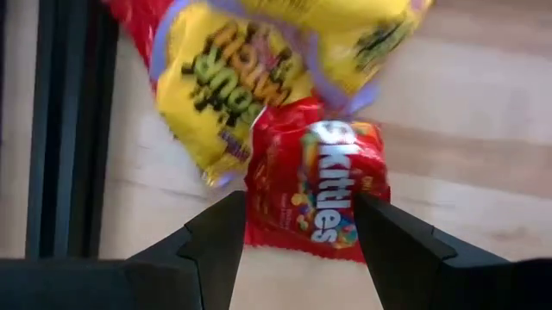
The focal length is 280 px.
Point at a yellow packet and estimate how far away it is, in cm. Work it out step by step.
Pixel: (233, 73)
Edge pixels: (172, 130), (263, 24)
Apparent span = sqrt((263 - 172)^2 + (130 - 24)^2) = 140 px
Real span ≈ 5.0 cm
Distance = focal length * real span / apparent span = 280 * 5.0 / 140 = 10.0 cm
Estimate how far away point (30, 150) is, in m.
0.131
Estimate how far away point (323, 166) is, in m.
0.097
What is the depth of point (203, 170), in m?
0.115
